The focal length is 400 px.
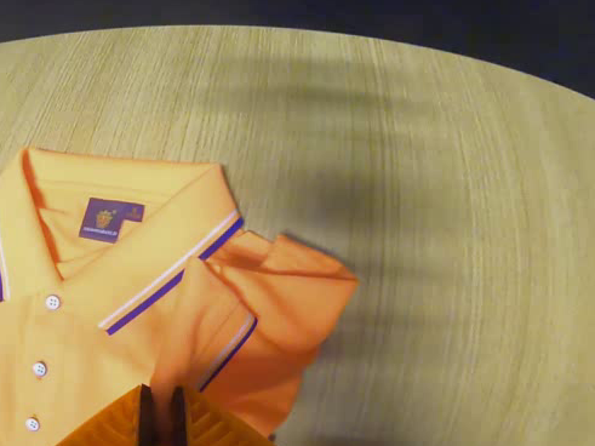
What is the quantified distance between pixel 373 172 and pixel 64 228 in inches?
7.96

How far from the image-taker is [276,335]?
0.186m

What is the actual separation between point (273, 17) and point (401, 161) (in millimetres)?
163

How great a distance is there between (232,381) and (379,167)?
0.168 meters

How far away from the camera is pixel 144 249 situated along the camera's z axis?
0.665 feet

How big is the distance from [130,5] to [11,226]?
0.740 feet

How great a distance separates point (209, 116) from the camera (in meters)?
0.254

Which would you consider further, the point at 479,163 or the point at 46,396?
the point at 479,163

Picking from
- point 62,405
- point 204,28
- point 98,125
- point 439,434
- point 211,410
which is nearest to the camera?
point 211,410

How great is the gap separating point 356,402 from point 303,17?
30.2 cm

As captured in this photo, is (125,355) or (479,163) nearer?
(125,355)

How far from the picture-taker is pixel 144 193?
224mm

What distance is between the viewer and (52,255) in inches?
8.03

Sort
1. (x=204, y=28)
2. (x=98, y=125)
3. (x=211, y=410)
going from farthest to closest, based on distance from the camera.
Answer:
1. (x=204, y=28)
2. (x=98, y=125)
3. (x=211, y=410)

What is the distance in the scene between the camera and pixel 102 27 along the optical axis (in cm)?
28.0

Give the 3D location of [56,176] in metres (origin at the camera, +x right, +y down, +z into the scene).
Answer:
(-0.160, -0.038, 0.224)

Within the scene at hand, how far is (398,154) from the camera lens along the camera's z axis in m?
0.252

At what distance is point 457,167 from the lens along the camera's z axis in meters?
0.253

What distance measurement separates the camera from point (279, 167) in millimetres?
242

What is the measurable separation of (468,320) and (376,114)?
16.2cm

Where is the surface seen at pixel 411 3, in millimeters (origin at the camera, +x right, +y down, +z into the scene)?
(103, -177, 239)

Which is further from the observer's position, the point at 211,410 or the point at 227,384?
the point at 227,384

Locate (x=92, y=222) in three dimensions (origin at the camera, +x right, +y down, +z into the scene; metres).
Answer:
(-0.126, -0.001, 0.217)
